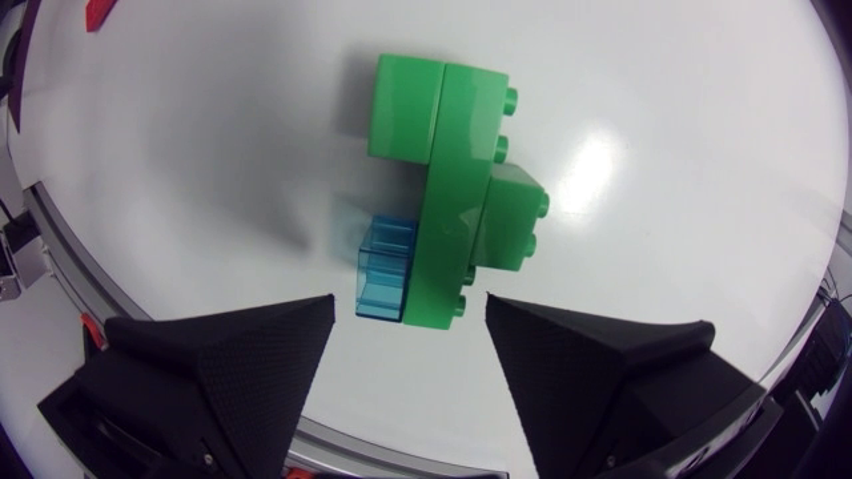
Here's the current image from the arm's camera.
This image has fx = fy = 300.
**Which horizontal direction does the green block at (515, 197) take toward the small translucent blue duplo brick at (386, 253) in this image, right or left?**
left

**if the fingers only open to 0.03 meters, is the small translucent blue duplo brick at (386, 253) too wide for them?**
No.

